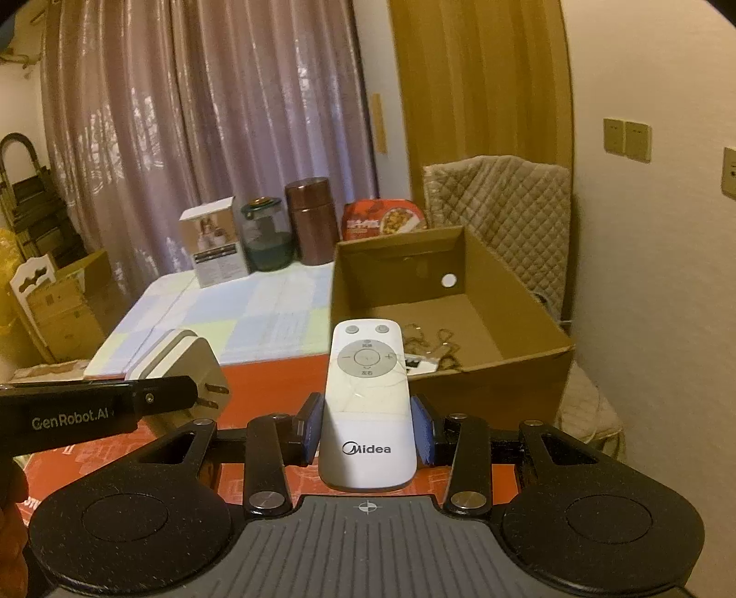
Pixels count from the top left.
(1) Estimate the distance from the camera to the remote at pixel 366,400. Report lengths in mm.
Solution: 141 mm
(2) The spot at 317,83 and the remote at pixel 366,400: distance, in mm?
Solution: 1632 mm
(3) Distance of the spot at 231,201 from the lens, in mm?
Solution: 743 mm
(4) Need depth of the spot at 317,83 from the camera. Report lengths in mm.
Solution: 1311 mm
(5) Who's closer to the camera, the spot at 124,305 or the spot at 83,233?
Solution: The spot at 124,305
(6) Tell me whether the spot at 386,482 is closer to the camera than the spot at 209,272. True or false?
Solution: True
(7) Length of the straight line joining the spot at 83,233 and the spot at 209,272, in mm?
Solution: 1612 mm
